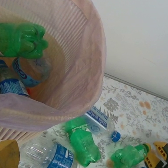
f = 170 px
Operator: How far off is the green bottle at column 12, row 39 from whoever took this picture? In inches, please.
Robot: roughly 11.3 in
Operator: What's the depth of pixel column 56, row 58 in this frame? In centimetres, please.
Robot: roughly 35.6 cm
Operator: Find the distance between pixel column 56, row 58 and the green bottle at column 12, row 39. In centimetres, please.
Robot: roughly 9.5 cm
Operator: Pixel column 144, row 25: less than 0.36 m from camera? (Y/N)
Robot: N
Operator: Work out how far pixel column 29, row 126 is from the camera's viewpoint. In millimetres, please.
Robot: roughly 147 mm
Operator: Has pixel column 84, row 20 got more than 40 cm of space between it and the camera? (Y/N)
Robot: N
